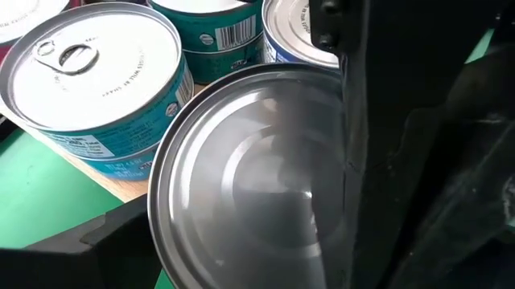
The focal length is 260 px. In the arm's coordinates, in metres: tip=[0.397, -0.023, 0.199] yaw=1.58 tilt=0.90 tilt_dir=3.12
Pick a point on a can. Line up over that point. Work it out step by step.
Can: pixel (106, 68)
Where the gripper would land: (283, 192)
Offset right in the image ≈ -0.086 m
Offset up in the image ≈ 0.060 m
Image right, in the arm's axes = (cos(yaw), sin(yaw)) = (cos(1.58), sin(1.58)) = (-0.009, 1.000)
Image up, in the arm's axes = (-sin(yaw), cos(yaw)) = (-1.000, -0.009)
Move = offset right × image right + offset up × image up = -0.086 × (-0.009, 1.000) + 0.060 × (-1.000, -0.009) = (-0.059, -0.087) m
New position = tip + move = (0.397, -0.023) + (-0.059, -0.087) = (0.338, -0.110) m
Distance to move = √((-0.059)² + (-0.087)²) = 0.105 m
Lined up to begin with (within 0.02 m)? 0.105 ≥ 0.02, so no
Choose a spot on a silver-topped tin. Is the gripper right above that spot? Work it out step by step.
Silver-topped tin: pixel (249, 159)
Where the gripper would land: (283, 192)
Offset right in the image ≈ -0.015 m
Offset up in the image ≈ 0.003 m
Image right, in the arm's axes = (cos(yaw), sin(yaw)) = (cos(1.58), sin(1.58)) = (-0.009, 1.000)
Image up, in the arm's axes = (-sin(yaw), cos(yaw)) = (-1.000, -0.009)
Move = offset right × image right + offset up × image up = -0.015 × (-0.009, 1.000) + 0.003 × (-1.000, -0.009) = (-0.003, -0.015) m
New position = tip + move = (0.397, -0.023) + (-0.003, -0.015) = (0.394, -0.038) m
Distance to move = √((-0.003)² + (-0.015)²) = 0.015 m
Lined up (within 0.02 m)? 0.015 < 0.02, so yes
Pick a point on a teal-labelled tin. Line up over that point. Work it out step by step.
Teal-labelled tin: pixel (129, 168)
Where the gripper would land: (283, 192)
Offset right in the image ≈ -0.083 m
Offset up in the image ≈ 0.026 m
Image right, in the arm's axes = (cos(yaw), sin(yaw)) = (cos(1.58), sin(1.58)) = (-0.009, 1.000)
Image up, in the arm's axes = (-sin(yaw), cos(yaw)) = (-1.000, -0.009)
Move = offset right × image right + offset up × image up = -0.083 × (-0.009, 1.000) + 0.026 × (-1.000, -0.009) = (-0.025, -0.083) m
New position = tip + move = (0.397, -0.023) + (-0.025, -0.083) = (0.372, -0.106) m
Distance to move = √((-0.025)² + (-0.083)²) = 0.087 m
Lined up to begin with (within 0.02 m)? 0.087 ≥ 0.02, so no
